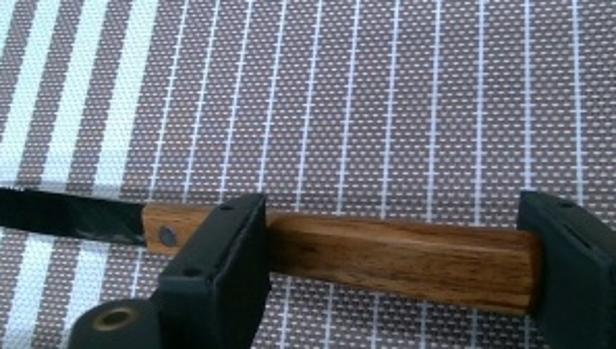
Q1. What distance is there between the spot at pixel <459, 121> and the spot at pixel <28, 158>? Report lengths in cm. A rough figure will do. Answer in a sentence.
A1. distance from the spot at pixel <459, 121> to the spot at pixel <28, 158> is roughly 15 centimetres

Q2. Any idea how far the spot at pixel <596, 225> is from the spot at pixel <393, 88>? Report lengths in cm. A rough figure will do. Answer in a sentence.
A2. Between the spot at pixel <596, 225> and the spot at pixel <393, 88>, the distance is 7 centimetres.

Q3. Need depth of the spot at pixel <393, 88> from the camera. Report lengths in cm. A rough figure will do. Answer in a sentence.
A3. The camera is separated from the spot at pixel <393, 88> by 13 centimetres.

Q4. the spot at pixel <596, 225> vs the spot at pixel <444, 169>, which is further away
Answer in a sentence.
A4. Between the spot at pixel <596, 225> and the spot at pixel <444, 169>, the greater distance from the camera belongs to the spot at pixel <444, 169>.

Q5. the camera and the spot at pixel <57, 117> more than 10 centimetres apart? Yes or no?
A5. Yes

